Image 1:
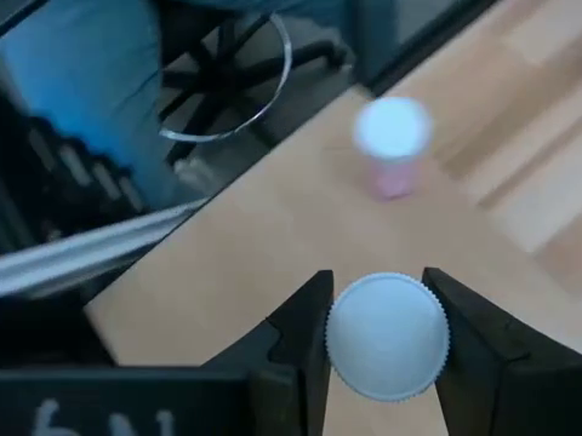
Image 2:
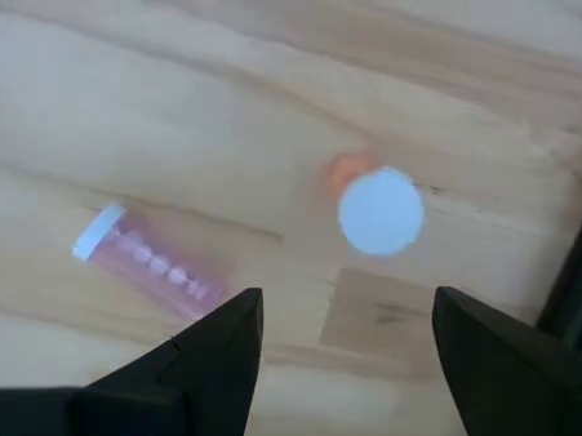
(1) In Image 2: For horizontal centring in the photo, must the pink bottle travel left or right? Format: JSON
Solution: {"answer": "right"}
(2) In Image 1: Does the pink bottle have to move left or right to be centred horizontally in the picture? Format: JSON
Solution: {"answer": "left"}
